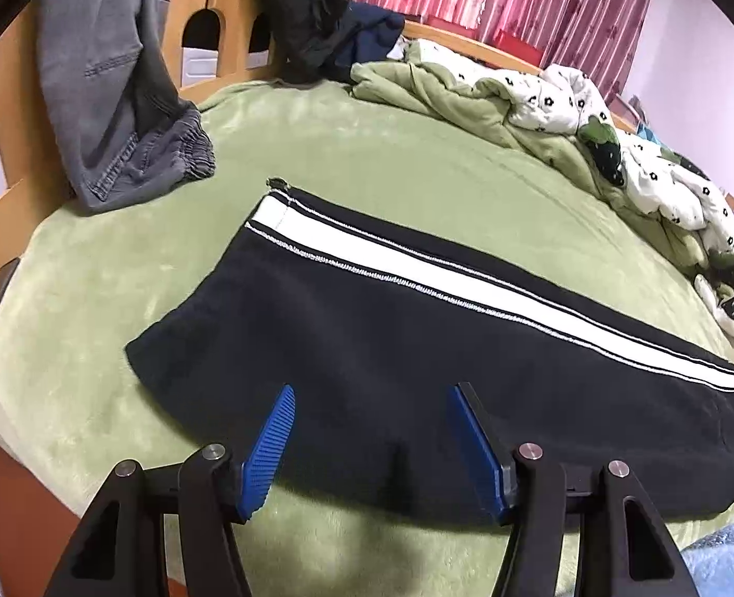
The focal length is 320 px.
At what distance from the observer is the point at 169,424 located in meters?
0.15

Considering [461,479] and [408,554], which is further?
[461,479]

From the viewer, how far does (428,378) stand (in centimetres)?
20.2

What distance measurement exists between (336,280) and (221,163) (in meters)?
0.26

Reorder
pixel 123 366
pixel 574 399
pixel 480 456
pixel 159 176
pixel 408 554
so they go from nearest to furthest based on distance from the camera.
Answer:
pixel 480 456 < pixel 408 554 < pixel 123 366 < pixel 574 399 < pixel 159 176

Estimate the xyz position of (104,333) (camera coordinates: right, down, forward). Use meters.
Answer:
(-0.181, 0.023, 0.165)

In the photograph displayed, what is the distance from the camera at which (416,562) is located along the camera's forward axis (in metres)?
0.13

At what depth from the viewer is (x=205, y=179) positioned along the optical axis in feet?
1.06

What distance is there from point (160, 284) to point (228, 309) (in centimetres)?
7.0

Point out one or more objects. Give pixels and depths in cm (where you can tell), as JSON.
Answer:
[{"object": "green bed cover", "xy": [377, 164], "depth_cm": 43.1}, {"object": "dark jacket", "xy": [314, 13]}]

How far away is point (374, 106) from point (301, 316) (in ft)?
2.20

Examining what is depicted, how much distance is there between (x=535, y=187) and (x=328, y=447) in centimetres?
60.3

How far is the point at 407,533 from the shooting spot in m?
0.14

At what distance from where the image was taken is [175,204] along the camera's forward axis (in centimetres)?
27.9

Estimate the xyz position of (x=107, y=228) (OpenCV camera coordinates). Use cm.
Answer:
(-24.6, -6.8, 22.5)

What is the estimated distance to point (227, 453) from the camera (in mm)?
70

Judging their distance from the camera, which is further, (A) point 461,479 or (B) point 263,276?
(B) point 263,276

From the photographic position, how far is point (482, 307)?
251mm
